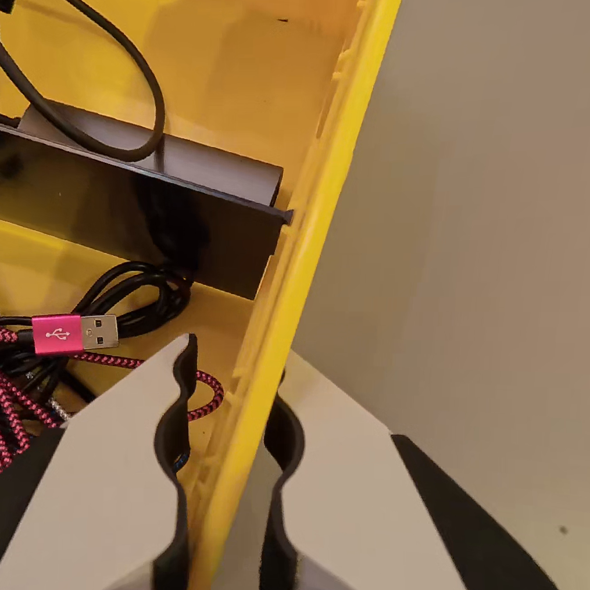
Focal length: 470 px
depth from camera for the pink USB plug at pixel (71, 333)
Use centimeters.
Around 14.8 centimeters.
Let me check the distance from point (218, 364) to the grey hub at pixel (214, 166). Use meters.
Approximately 0.075 meters.
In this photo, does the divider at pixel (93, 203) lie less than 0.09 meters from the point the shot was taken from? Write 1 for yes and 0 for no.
0
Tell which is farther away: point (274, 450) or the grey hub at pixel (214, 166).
The grey hub at pixel (214, 166) sits farther back.
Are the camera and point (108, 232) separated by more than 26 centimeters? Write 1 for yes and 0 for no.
0
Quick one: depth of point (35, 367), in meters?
Somewhere near 0.156 meters.
